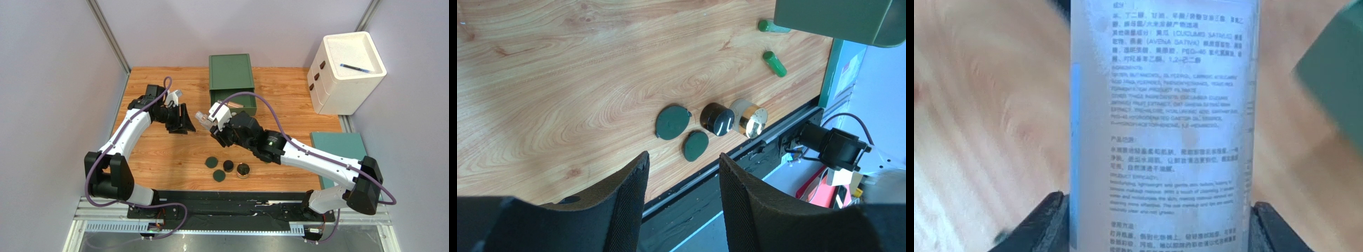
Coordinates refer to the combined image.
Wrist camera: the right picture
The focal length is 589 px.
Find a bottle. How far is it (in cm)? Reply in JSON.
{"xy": [1163, 93], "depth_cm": 11.5}
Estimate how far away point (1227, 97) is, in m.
0.12
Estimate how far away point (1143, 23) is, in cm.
11.4
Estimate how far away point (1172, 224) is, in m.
0.12
